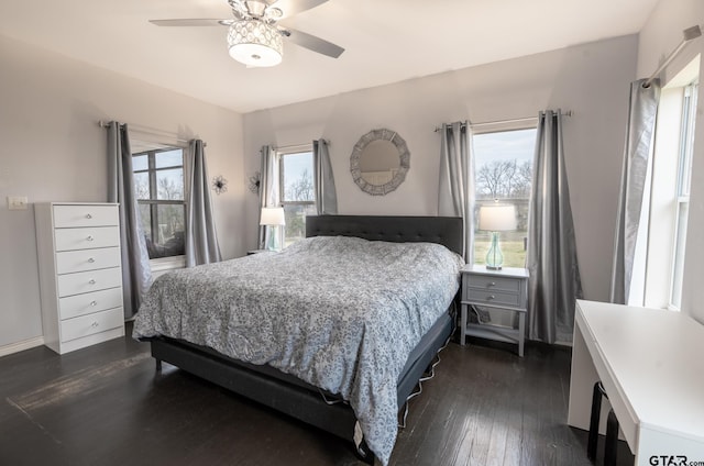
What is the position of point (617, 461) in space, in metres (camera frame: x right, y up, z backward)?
(1.33, -1.14, -1.62)

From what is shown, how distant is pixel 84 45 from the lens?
2.83 metres

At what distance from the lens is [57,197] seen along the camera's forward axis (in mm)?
3039

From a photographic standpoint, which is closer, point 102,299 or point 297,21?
point 297,21

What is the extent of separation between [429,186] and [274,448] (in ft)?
8.98

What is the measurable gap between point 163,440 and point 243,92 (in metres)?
3.59

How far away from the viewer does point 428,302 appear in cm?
213

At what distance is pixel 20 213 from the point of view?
2842mm

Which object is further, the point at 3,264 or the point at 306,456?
the point at 3,264

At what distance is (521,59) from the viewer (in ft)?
9.91

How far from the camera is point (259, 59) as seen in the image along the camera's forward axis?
2115mm

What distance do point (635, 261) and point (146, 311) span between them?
11.6ft

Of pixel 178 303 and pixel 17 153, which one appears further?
pixel 17 153

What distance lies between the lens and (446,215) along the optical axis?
3.34 m

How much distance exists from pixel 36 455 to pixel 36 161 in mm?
2486

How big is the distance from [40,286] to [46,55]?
209 centimetres

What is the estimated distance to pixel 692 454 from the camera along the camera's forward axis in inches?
29.7

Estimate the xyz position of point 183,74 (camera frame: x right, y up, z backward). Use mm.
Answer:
(-1771, 1667, -3398)

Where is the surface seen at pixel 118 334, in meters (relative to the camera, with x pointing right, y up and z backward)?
(-2.29, -1.00, -3.18)

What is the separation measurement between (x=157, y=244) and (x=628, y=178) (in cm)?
465

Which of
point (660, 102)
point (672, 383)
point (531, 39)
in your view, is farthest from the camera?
point (531, 39)

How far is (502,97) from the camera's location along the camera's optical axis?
3.12 metres

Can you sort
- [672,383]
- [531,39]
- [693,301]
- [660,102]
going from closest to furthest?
[672,383], [693,301], [660,102], [531,39]
